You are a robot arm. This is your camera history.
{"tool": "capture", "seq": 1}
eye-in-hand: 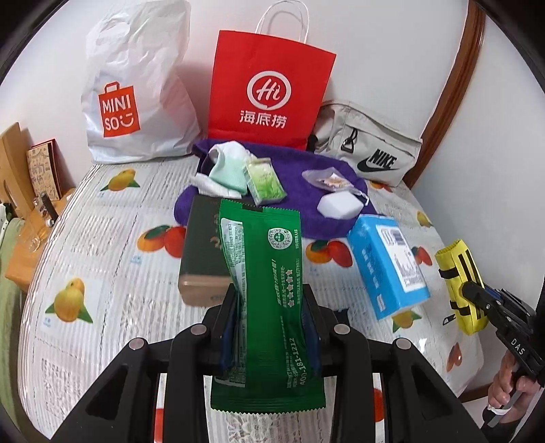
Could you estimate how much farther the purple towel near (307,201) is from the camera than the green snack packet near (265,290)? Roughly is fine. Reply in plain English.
The depth of the purple towel near (307,201) exceeds that of the green snack packet near (265,290) by 0.27 metres.

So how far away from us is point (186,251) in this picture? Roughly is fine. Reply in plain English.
Measured from the camera, point (186,251) is 0.20 metres away.

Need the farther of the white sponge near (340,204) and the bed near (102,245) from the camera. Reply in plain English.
Between the white sponge near (340,204) and the bed near (102,245), the one lying at greater depth is the white sponge.

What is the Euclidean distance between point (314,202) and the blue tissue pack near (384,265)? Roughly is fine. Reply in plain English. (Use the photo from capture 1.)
The distance of point (314,202) from the blue tissue pack near (384,265) is about 0.18 metres.

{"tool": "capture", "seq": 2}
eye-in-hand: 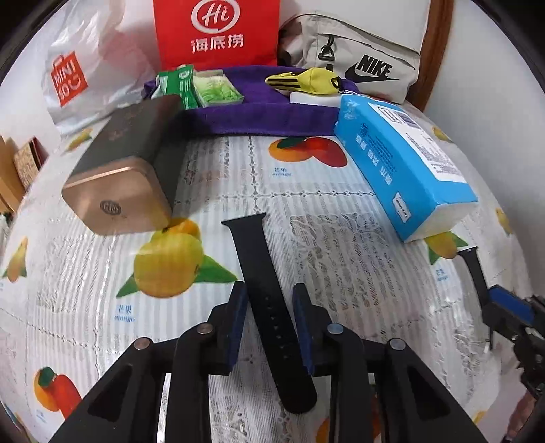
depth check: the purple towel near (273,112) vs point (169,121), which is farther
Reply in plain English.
Depth comparison of the purple towel near (273,112) and point (169,121): the farther is the purple towel near (273,112).

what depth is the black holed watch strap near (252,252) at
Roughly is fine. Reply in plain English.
Relative to the camera, the black holed watch strap near (252,252) sits at a depth of 0.14 metres.

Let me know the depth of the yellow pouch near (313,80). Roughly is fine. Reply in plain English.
The depth of the yellow pouch near (313,80) is 0.19 metres.

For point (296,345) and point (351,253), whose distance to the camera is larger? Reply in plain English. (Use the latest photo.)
Of point (296,345) and point (351,253), the camera is farther from point (351,253).

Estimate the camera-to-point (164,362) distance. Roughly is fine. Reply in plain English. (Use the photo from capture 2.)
Measured from the camera, point (164,362) is 0.06 metres away.

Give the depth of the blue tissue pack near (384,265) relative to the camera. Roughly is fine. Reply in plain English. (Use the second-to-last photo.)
The camera sees the blue tissue pack near (384,265) at a depth of 0.25 metres.

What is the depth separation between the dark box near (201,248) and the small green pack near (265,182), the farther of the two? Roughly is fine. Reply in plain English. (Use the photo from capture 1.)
Behind the dark box near (201,248), at a greater camera distance, sits the small green pack near (265,182), by 0.12 metres.

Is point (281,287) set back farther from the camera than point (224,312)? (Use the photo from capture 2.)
Yep.

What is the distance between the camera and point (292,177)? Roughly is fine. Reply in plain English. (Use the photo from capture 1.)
The camera sees point (292,177) at a depth of 0.42 metres.

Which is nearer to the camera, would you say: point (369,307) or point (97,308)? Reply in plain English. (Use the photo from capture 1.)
Depth-wise, of point (369,307) and point (97,308), the nearer is point (97,308).

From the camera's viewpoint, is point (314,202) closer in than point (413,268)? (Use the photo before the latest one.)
Nope.

